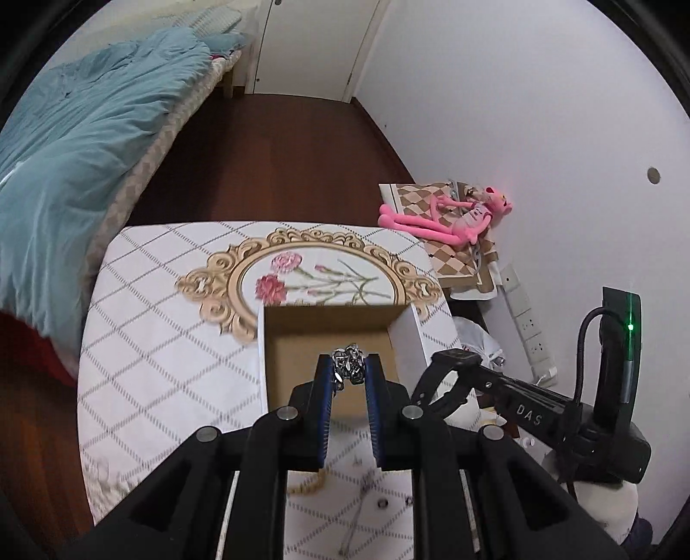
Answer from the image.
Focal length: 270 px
greater camera distance (the spot at (246, 199), the spot at (283, 149)): spot at (283, 149)
3D dist the spot at (298, 223) to the spot at (306, 398) (centimetres): 37.7
more distant of the spot at (298, 223) / the spot at (260, 136): spot at (260, 136)
